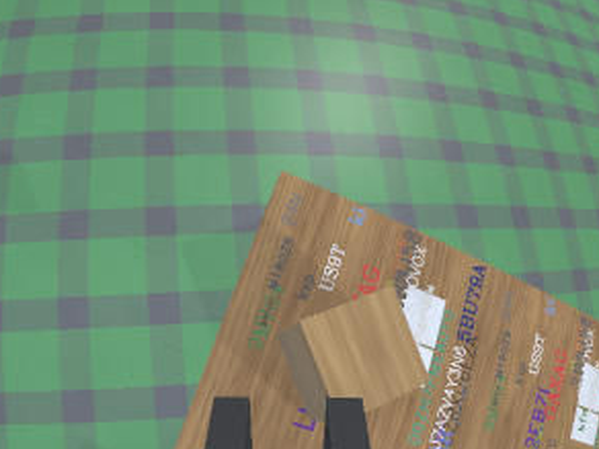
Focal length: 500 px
Gripper aimed at the block seen at [353, 353], within 2 cm? Answer yes or no. no
By how much, and which way, is point [476, 283] off to the side of the gripper (centimeters)? right by 12.3 cm
What is the forward (approach-axis) distance from the jaw tips to the block seen at [353, 353] (centimeters)? 7.8 cm
How much more must the gripper move forward for its fingers to be level with point [476, 283] (centimeters)? 16.8 cm
